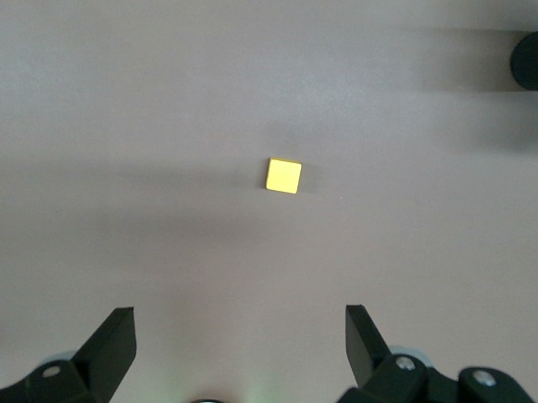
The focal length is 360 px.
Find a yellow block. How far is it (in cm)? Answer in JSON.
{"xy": [283, 171], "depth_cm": 58.0}
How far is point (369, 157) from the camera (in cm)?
61.8
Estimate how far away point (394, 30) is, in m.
0.583
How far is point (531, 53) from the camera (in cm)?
53.8
